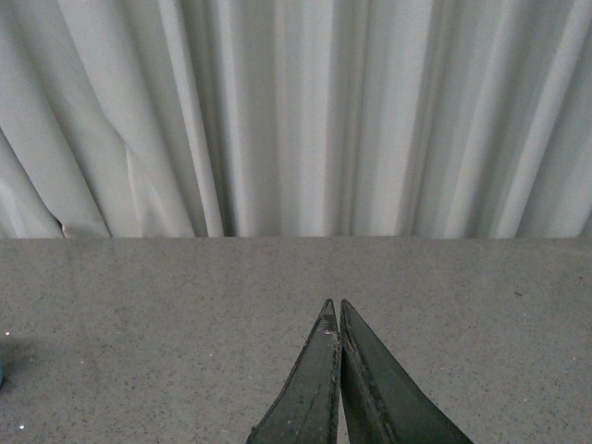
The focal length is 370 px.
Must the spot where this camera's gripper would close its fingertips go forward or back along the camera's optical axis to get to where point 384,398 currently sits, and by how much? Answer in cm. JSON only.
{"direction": "back", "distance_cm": 3.5}

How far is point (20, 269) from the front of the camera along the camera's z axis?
59.1cm

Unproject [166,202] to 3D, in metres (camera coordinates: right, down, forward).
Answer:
(-0.226, -0.043, 0.642)

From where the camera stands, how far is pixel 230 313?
50.5 cm

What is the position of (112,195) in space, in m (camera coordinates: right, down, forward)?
(-0.329, -0.055, 0.655)

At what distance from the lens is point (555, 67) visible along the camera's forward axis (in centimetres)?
52.0

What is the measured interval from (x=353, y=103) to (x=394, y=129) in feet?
0.260

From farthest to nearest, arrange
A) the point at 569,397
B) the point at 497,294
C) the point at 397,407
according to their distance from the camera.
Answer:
the point at 497,294 > the point at 569,397 > the point at 397,407

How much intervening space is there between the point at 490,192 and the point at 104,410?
67.6 cm

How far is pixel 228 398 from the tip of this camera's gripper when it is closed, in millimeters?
344

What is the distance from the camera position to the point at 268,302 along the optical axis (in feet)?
1.726

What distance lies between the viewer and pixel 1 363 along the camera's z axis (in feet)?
1.411

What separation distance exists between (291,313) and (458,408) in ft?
0.742

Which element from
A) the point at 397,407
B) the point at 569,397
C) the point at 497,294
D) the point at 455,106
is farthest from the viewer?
the point at 455,106

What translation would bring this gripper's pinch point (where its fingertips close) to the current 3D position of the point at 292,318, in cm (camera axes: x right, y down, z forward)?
(-1.3, 10.2, 39.6)

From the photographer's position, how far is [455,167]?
629 millimetres

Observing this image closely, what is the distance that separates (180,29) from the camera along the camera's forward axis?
489 millimetres

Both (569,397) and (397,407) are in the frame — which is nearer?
(397,407)

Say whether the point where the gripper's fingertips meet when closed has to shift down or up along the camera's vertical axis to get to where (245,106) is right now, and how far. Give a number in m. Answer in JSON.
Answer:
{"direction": "up", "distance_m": 0.207}

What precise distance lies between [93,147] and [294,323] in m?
0.441

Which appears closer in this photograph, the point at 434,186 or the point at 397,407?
the point at 397,407

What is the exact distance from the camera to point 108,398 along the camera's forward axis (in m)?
0.393

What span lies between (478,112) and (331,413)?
2.011 feet

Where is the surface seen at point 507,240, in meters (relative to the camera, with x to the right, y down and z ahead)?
(0.388, 0.027, 0.673)

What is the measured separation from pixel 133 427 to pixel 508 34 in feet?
2.208

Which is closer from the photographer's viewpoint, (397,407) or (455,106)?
(397,407)

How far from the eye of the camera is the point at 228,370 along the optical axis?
424mm
